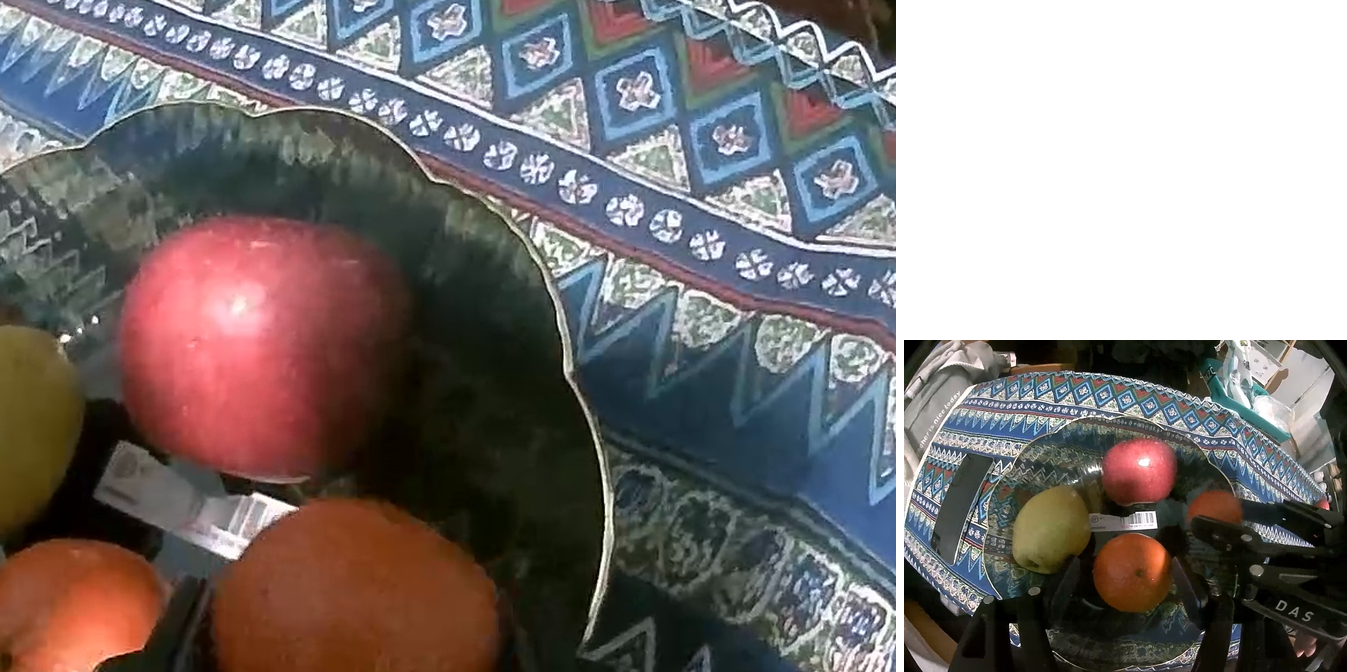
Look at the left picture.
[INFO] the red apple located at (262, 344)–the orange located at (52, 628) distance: 3in
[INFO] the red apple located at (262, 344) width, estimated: 3in
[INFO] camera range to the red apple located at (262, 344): 6in
